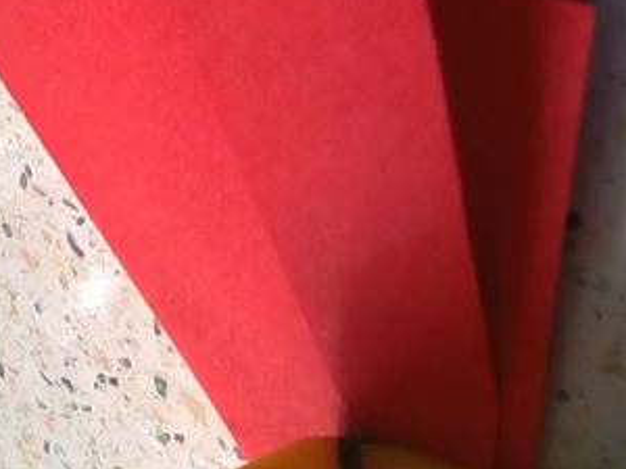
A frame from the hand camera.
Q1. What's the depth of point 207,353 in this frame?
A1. ~10.4 cm

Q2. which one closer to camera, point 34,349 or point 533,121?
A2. point 533,121

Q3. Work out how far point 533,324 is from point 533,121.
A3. ~1.9 cm

